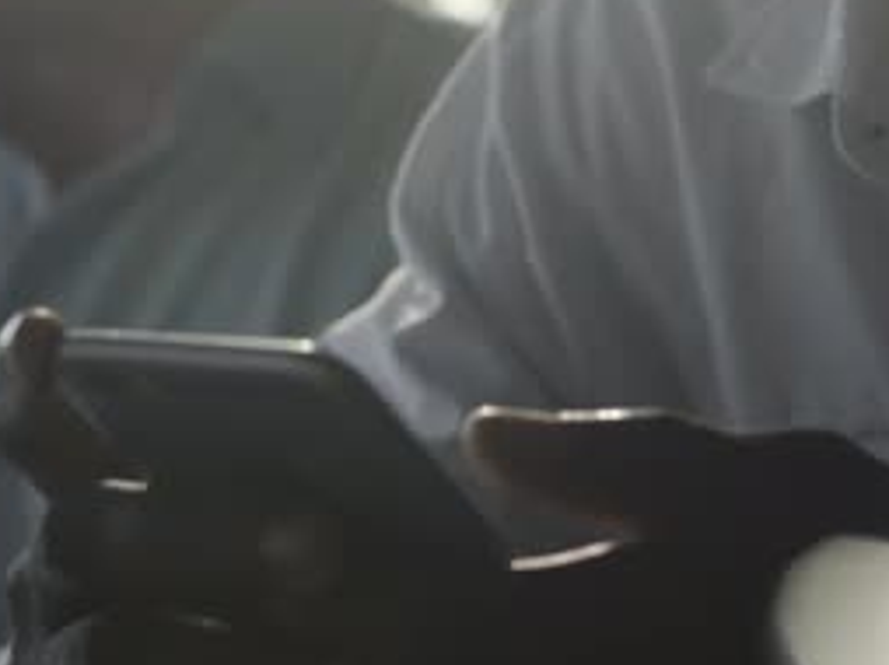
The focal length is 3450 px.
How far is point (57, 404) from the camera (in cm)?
87.9
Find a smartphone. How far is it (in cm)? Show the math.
Position in the image: (271, 435)
Edges: (64, 351), (505, 554)
Span in pixels = sqrt((505 - 64)^2 + (554 - 351)^2) = 485 px
Actual span ≈ 12.0 cm
Distance from the camera = focal length * actual span / span in pixels = 3450 * 12.0 / 485 = 85.4 cm
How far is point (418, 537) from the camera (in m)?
0.821
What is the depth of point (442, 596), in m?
0.807
